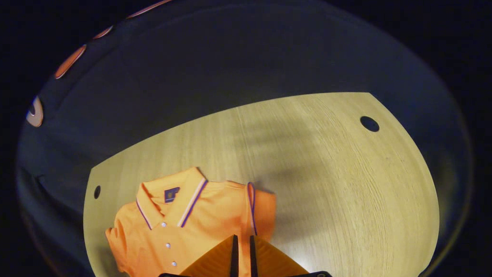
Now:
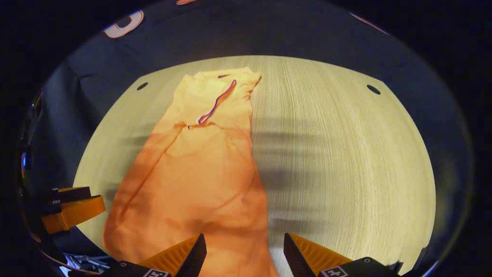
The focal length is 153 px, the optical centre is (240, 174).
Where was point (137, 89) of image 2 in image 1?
[94, 194]
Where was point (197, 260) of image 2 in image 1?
on the gripper
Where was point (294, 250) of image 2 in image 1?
on the gripper
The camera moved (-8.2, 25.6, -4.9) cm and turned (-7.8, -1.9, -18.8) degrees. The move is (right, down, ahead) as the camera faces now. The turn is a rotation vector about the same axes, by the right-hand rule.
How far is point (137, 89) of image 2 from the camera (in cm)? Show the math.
In image 1: (94, 194)
Lens distortion: too large to triangulate
Depth ≈ 43.0 cm
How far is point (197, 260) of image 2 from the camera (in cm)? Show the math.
In image 1: it moves with the camera, so can't triangulate
Depth ≈ 11.4 cm
